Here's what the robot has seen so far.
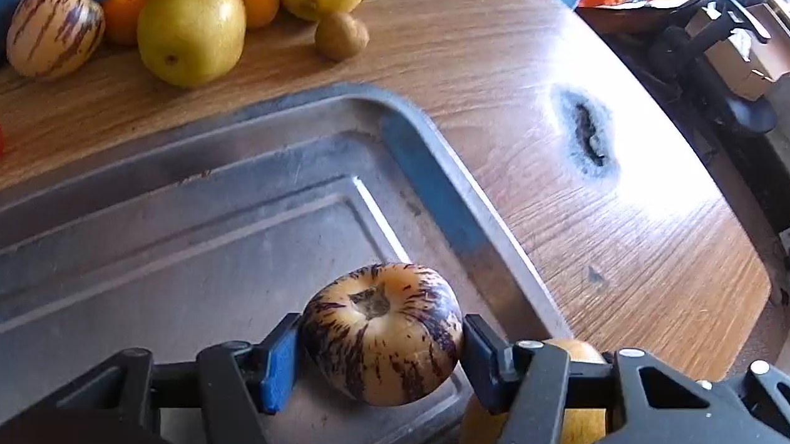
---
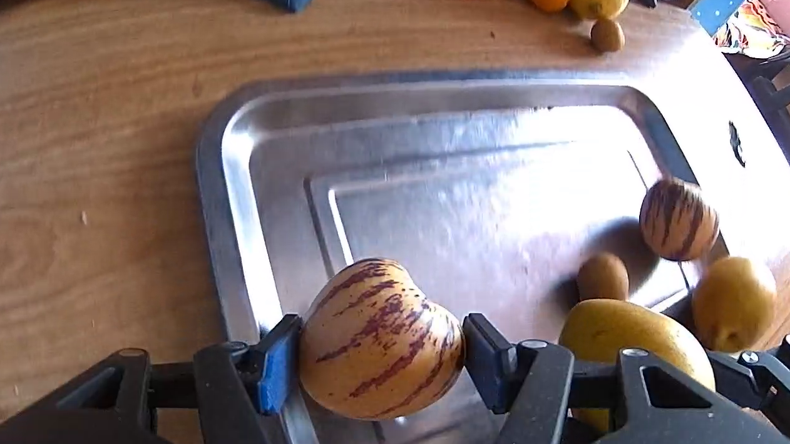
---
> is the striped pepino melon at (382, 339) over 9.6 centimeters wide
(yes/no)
no
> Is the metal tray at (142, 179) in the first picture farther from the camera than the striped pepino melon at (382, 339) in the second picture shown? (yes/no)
yes
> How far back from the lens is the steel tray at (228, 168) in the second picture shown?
17.8 centimeters
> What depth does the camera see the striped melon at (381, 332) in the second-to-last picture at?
12.3 centimeters
